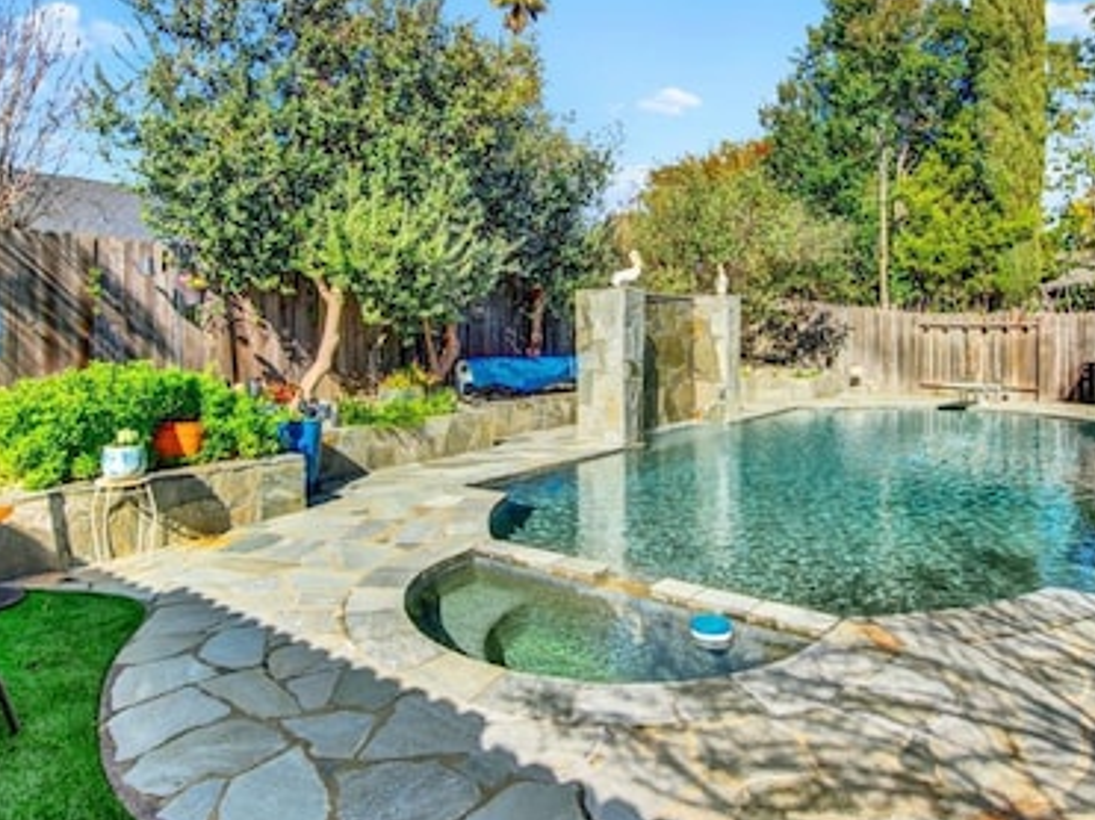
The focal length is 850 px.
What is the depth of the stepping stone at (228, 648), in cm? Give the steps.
Endpoints: (198, 651), (266, 651)
Actual size ≈ 33.9 cm
Size in the image = 266 − 198 = 68 px
Depth = focal length × actual size ÷ size in the image = 850 × 33.9 ÷ 68 = 423.8 cm
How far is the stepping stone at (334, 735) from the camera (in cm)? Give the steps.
Endpoints: (283, 725), (374, 725)
Actual size ≈ 35.9 cm
Size in the image = 374 − 283 = 91 px
Depth = focal length × actual size ÷ size in the image = 850 × 35.9 ÷ 91 = 335.3 cm
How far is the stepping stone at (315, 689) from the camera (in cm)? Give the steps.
Endpoints: (285, 687), (340, 670)
Actual size ≈ 25.0 cm
Size in the image = √((340 − 285)² + (687 − 670)²) = 58 px
Depth = focal length × actual size ÷ size in the image = 850 × 25.0 ÷ 58 = 366.4 cm
